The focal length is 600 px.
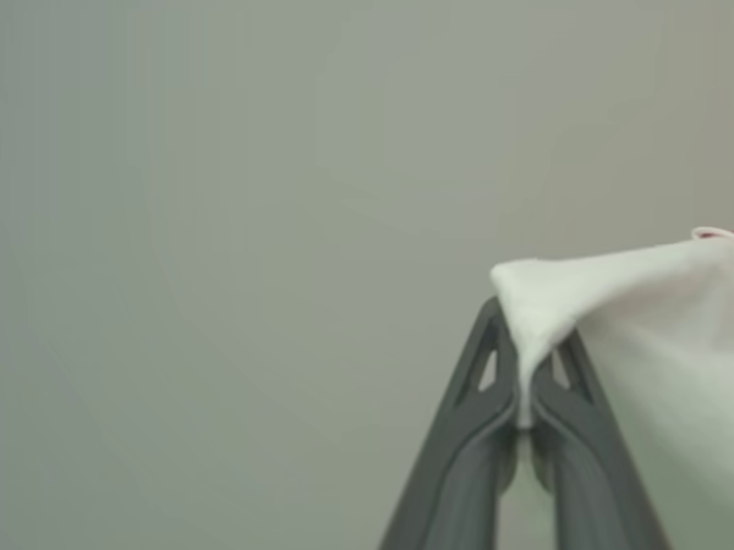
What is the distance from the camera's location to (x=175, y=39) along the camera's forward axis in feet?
1.109

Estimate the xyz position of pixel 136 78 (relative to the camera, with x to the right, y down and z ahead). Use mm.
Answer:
(-119, -104, 343)

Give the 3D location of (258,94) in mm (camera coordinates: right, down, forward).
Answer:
(-57, -98, 342)

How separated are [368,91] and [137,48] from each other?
12.1 centimetres

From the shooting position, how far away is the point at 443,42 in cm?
32.5

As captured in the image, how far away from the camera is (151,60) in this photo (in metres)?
0.341

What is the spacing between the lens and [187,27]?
13.24 inches

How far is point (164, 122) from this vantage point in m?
0.348

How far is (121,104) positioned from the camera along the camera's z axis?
1.136 ft

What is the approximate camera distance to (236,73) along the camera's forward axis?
1.113 feet

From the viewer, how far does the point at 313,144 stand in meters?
0.345

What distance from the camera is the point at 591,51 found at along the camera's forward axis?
1.048ft

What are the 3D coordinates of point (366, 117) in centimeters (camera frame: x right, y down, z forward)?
(0.0, -8.7, 33.8)
